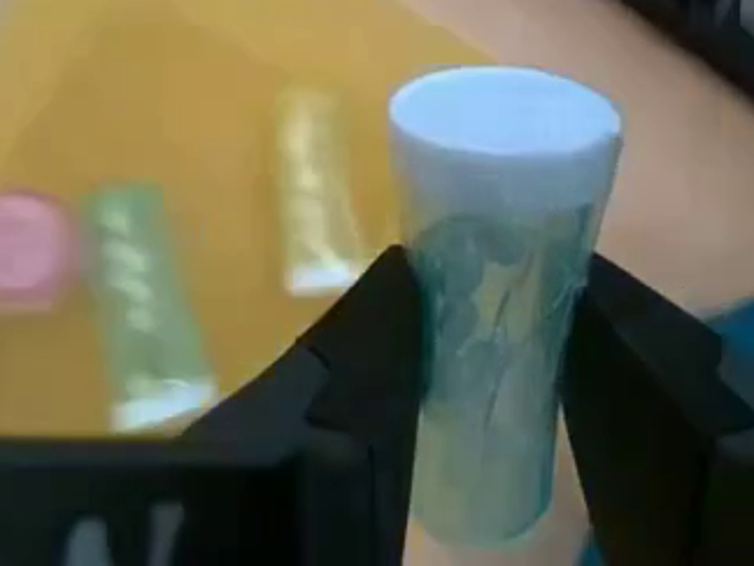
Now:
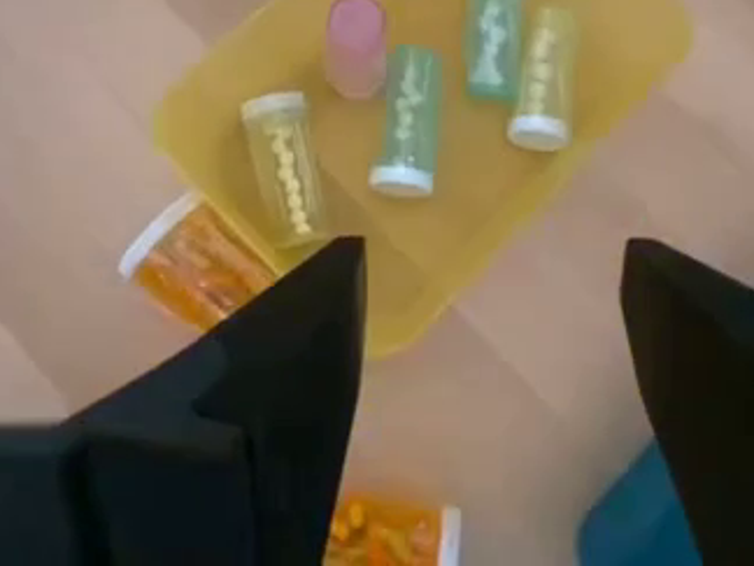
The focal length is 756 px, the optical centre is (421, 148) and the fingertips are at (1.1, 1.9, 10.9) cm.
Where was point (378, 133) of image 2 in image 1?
[98, 341]
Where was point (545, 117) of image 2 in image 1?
[342, 258]
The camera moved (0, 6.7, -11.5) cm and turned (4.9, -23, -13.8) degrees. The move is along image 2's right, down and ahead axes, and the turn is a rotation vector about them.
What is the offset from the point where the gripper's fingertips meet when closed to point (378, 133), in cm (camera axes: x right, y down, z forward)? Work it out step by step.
Match in image 1: (98, 341)
Lens distortion: small
Corrected for the turn = (98, 341) rotated by (-4.9, 23, 13.8) degrees = (373, 348)
Parallax in y = 348 - 133 = 215 px
Pixels from centre = 348 - 148 = 200 px
Depth = (focal length × move down - pixels from centre × move ahead) / parallax = (756 × 6.7 - 200 × (-11.5)) / 215 = (5065.2 - (-2300)) / 215 = 7365.2 / 215 = 34.3 cm
Right of the camera = (x - centre x) × depth / focal length = (378 - 421) × 34.3 / 756 = -2.0 cm
Down from the camera = (y - centre y) × depth / focal length = (133 - 148) × 34.3 / 756 = -0.7 cm
From the fingertips = (right, down, depth) - fingertips = (-2.0, -0.7, 34.3) - (1.1, 1.9, 10.9) = (-3.1, -2.6, 23.4) cm
Would closing now pinch that exact spot? no
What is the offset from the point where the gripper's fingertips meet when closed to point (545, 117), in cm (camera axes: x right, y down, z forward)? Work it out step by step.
Match in image 1: (342, 258)
Lens distortion: small
Corrected for the turn = (342, 258) rotated by (-4.9, 23, 13.8) degrees = (617, 345)
Parallax in y = 345 - 117 = 228 px
Pixels from centre = 345 - 148 = 197 px
Depth = (focal length × move down - pixels from centre × move ahead) / parallax = (756 × 6.7 - 197 × (-11.5)) / 228 = (5065.2 - (-2265.5)) / 228 = 7330.7 / 228 = 32.2 cm
Right of the camera = (x - centre x) × depth / focal length = (545 - 421) × 32.2 / 756 = 5.3 cm
Down from the camera = (y - centre y) × depth / focal length = (117 - 148) × 32.2 / 756 = -1.3 cm
From the fingertips = (right, down, depth) - fingertips = (5.3, -1.3, 32.2) - (1.1, 1.9, 10.9) = (4.2, -3.2, 21.3) cm
Would closing now pinch that exact spot? no
